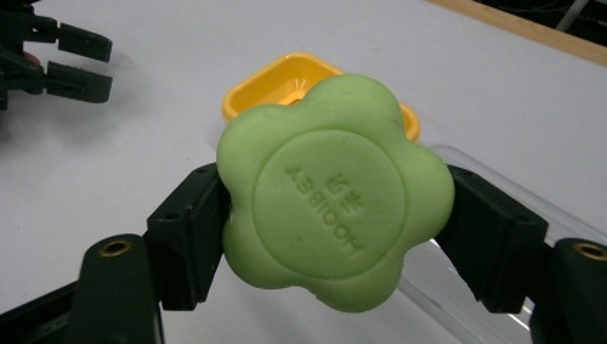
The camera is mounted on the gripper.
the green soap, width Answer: Approximately 5.5cm.
